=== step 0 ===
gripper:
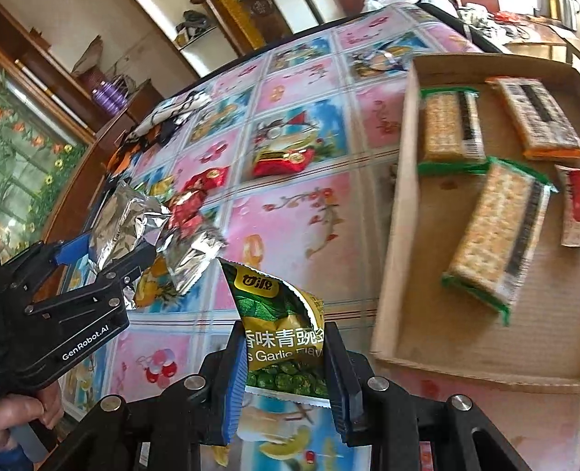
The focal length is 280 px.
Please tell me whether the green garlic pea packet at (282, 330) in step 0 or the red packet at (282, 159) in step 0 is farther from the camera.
the red packet
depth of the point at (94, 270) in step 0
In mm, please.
185 mm
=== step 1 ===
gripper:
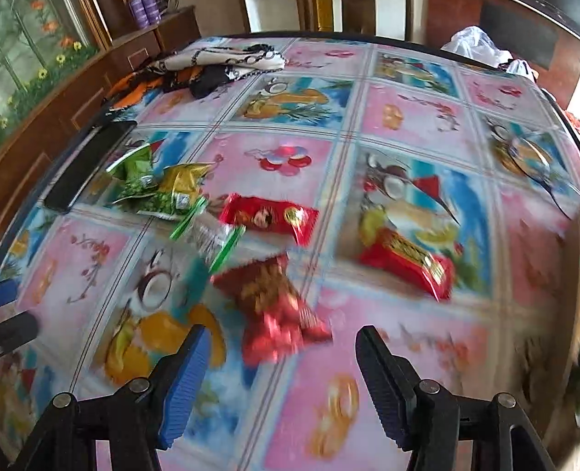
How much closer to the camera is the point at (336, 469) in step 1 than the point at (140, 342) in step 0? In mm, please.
139 mm
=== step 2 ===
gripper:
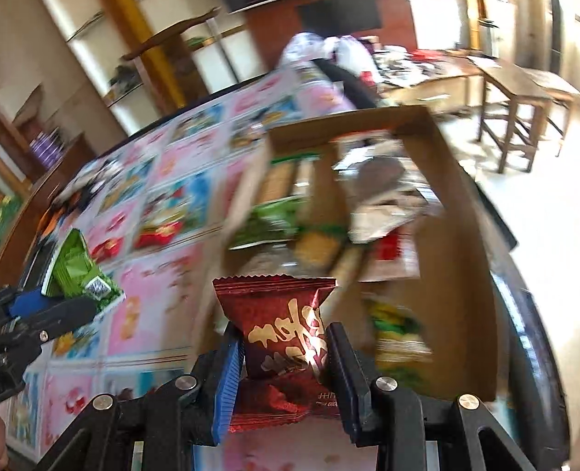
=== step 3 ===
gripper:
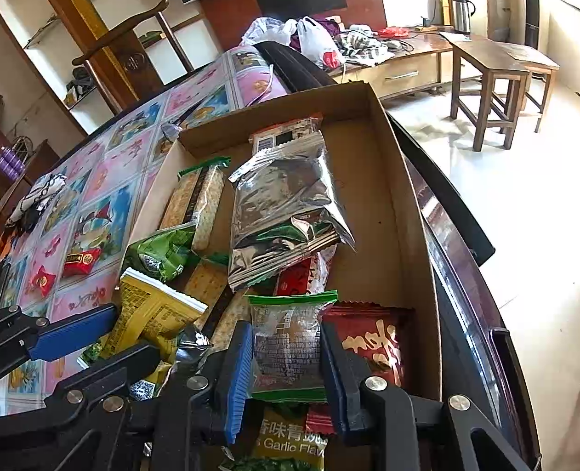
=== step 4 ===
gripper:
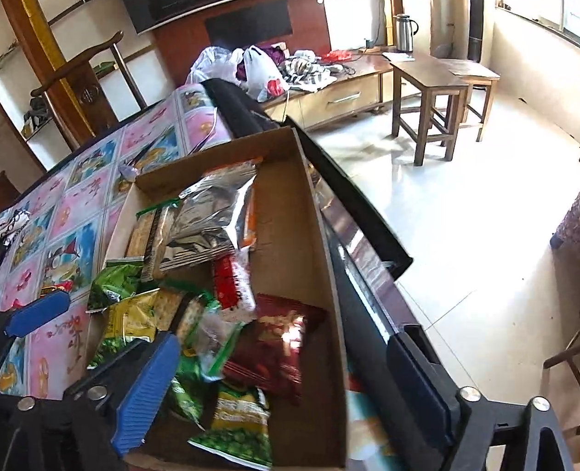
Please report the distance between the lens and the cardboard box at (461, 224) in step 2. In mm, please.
202 mm
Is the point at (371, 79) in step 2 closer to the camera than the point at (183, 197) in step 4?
no
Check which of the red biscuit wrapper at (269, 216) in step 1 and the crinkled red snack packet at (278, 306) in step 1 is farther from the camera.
the red biscuit wrapper
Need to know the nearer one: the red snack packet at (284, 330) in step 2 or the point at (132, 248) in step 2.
the red snack packet at (284, 330) in step 2
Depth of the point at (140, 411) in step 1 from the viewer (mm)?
59 mm
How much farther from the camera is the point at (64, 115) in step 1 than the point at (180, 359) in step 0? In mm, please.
579 mm
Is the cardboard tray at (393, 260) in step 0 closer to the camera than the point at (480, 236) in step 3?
yes
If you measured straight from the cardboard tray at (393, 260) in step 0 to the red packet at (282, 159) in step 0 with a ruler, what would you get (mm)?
170 mm
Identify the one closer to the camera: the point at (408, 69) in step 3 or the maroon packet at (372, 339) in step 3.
the maroon packet at (372, 339) in step 3
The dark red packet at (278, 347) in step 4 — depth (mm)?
157 mm
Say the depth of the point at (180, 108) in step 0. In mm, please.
500 mm
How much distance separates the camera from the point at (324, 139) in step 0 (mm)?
297 mm
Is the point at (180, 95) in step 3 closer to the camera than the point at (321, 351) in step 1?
no
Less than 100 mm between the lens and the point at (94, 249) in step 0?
no
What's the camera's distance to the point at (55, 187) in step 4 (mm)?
485 mm
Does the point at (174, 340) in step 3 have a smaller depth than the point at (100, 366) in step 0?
yes
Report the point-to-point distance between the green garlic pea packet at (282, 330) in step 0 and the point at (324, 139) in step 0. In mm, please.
241 mm
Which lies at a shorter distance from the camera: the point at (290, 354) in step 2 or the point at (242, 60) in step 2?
the point at (290, 354) in step 2
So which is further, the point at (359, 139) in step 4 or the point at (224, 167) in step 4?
the point at (359, 139) in step 4
